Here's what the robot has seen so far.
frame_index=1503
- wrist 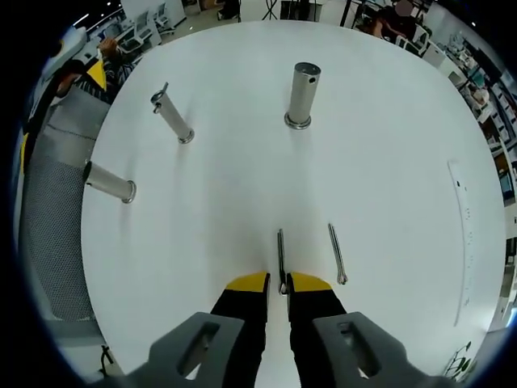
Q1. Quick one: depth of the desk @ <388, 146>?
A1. 153 millimeters.

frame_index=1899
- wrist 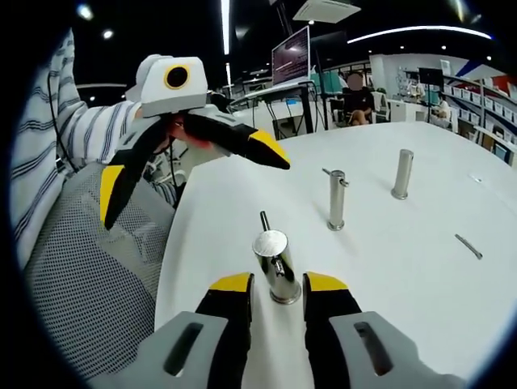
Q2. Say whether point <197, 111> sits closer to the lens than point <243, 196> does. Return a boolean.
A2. True

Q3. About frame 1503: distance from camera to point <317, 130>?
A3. 155 millimeters.

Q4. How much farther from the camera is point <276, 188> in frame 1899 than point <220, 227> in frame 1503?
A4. 132 millimeters.

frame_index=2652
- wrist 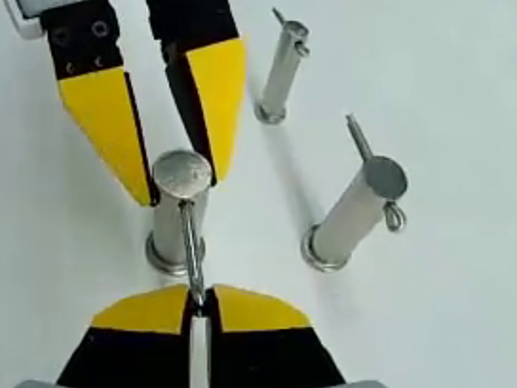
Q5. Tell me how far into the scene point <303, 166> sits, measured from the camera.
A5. 223 millimeters.

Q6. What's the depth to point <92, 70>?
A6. 105 millimeters.

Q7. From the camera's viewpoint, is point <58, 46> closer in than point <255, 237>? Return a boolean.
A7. True

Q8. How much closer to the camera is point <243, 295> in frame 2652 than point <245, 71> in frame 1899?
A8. 4100 millimeters.

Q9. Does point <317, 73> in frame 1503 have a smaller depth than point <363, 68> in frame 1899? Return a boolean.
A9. True

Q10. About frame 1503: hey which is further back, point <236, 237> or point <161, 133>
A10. Point <161, 133>.

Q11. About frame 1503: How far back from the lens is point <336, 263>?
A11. 125 millimeters.

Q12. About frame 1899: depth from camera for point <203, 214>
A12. 244 millimeters.

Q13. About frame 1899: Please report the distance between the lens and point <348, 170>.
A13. 272 millimeters.

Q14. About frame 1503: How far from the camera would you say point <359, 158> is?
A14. 148 millimeters.

